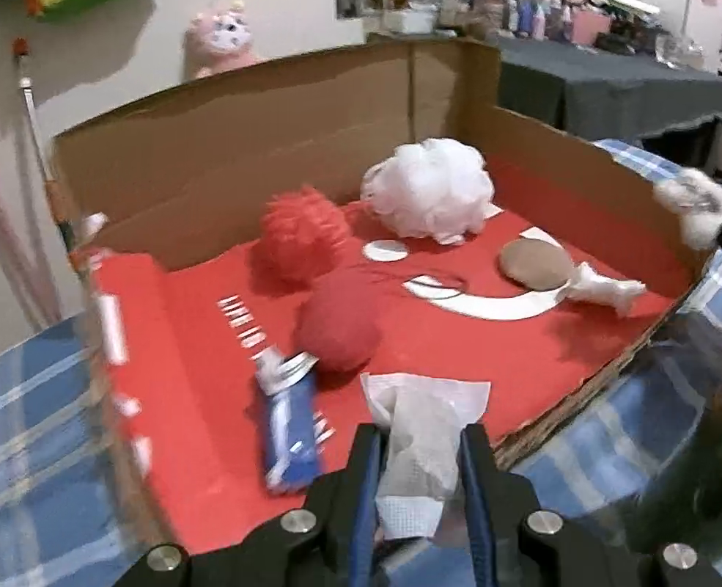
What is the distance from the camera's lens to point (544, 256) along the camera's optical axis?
1.019ft

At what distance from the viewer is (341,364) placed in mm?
230

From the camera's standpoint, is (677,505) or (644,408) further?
(644,408)

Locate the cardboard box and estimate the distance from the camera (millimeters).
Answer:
(243, 137), 311 millimeters

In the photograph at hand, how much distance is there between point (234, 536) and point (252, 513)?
18 millimetres

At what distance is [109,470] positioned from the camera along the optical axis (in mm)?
205

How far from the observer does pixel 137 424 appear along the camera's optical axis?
18.9 cm

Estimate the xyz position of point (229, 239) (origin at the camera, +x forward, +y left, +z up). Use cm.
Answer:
(34.8, 10.6, 4.3)

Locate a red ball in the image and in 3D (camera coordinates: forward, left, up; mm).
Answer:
(339,328), at (236, 12, -18)

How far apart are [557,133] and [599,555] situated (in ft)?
1.132

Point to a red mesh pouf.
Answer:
(301, 232)

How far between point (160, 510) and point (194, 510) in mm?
34

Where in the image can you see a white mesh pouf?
(430,185)

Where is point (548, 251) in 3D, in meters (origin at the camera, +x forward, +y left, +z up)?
(0.315, -0.139, 0.033)

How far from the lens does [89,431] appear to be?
0.740 ft

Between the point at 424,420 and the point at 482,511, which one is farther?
the point at 424,420

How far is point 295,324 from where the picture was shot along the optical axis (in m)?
0.281

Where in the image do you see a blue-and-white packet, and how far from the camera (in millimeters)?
[291,431], 204 millimeters

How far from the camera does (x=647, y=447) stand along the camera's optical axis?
0.191 meters

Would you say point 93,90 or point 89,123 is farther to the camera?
point 93,90

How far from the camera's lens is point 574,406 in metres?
0.184

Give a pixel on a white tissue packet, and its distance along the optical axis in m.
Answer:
[418,439], 0.111 m

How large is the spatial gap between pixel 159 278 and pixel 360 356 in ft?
0.542
